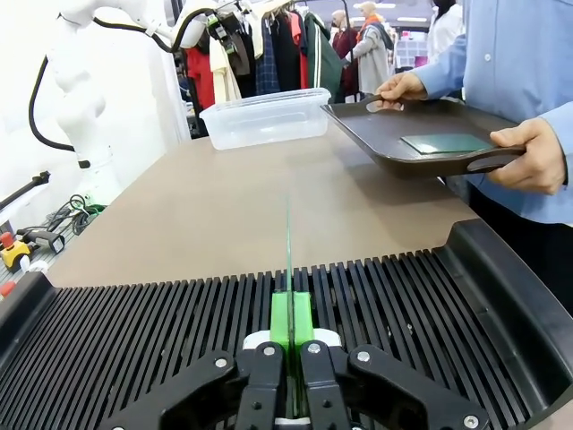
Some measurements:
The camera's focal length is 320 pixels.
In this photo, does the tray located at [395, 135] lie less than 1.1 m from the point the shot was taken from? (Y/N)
Y
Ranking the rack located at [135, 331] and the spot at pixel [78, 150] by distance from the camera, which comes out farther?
spot at pixel [78, 150]
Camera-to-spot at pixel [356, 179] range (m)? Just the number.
0.496
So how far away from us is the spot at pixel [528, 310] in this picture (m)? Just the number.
0.162
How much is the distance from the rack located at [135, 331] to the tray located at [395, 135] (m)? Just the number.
0.437
